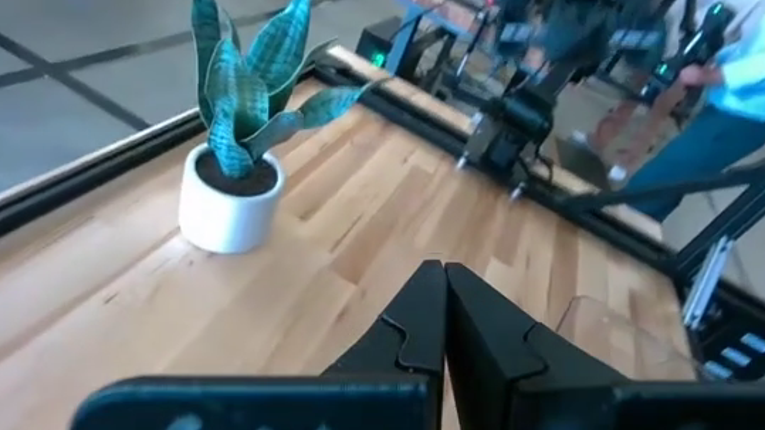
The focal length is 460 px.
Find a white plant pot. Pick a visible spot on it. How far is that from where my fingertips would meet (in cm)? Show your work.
Where the fingertips would meet: pixel (451, 287), depth: about 11.0 cm
White plant pot: pixel (224, 219), depth: about 43.6 cm
Ahead = object depth - fingertip depth = 43.6 - 11.0 = 32.6 cm
Right of the fingertips: about -18.5 cm
Down from the fingertips: about -0.7 cm
Straight-line distance = sqrt(ahead^2 + right^2 + down^2) = sqrt(32.6^2 + (-18.5)^2 + (-0.7)^2) = 37.5 cm
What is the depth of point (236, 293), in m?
0.439
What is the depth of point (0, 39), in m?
1.907
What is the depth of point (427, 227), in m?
0.627
